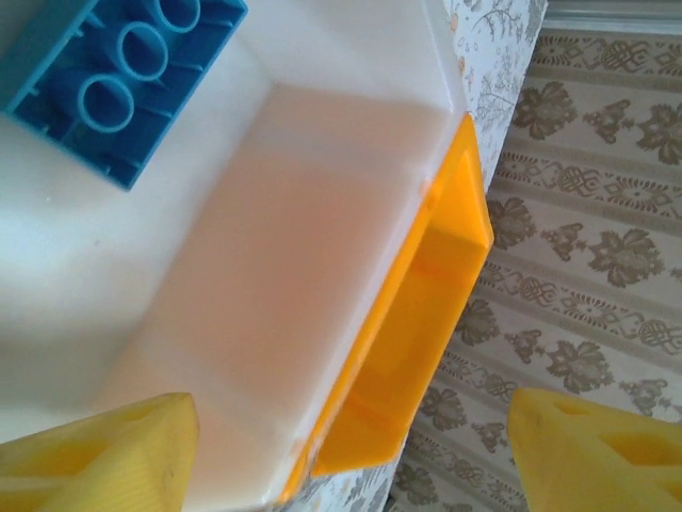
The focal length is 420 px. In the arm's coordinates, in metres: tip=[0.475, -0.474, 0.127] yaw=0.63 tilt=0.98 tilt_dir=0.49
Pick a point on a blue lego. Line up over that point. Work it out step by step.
Blue lego: at (100, 75)
Going straight down, the gripper lands at: (117, 277)
Error right in the picture ≈ 0.003 m
Error up in the picture ≈ 0.065 m
Picture right, in the arm's axes = (cos(yaw), sin(yaw)) = (cos(0.63), sin(0.63)) = (0.808, 0.589)
Picture up, in the arm's axes = (-sin(yaw), cos(yaw)) = (-0.589, 0.808)
Move = error right × picture right + error up × picture up = 0.003 × (0.808, 0.589) + 0.065 × (-0.589, 0.808) = (-0.036, 0.054) m
Goal = tip + move = (0.475, -0.474) + (-0.036, 0.054) = (0.439, -0.420) m
Length of the move = √((-0.036)² + 0.054²) = 0.065 m
Lined up already (within 0.02 m)? 0.065 ≥ 0.02, so no
